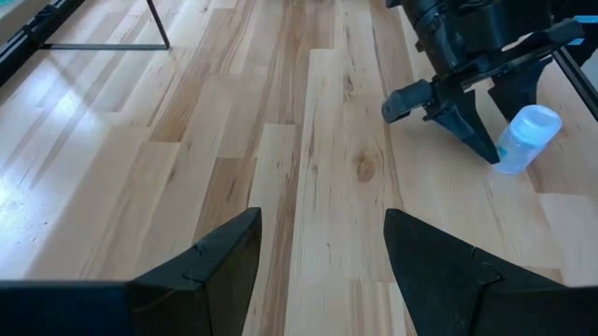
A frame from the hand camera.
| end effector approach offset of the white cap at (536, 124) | 14.4 cm |
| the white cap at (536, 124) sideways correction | right by 17.9 cm |
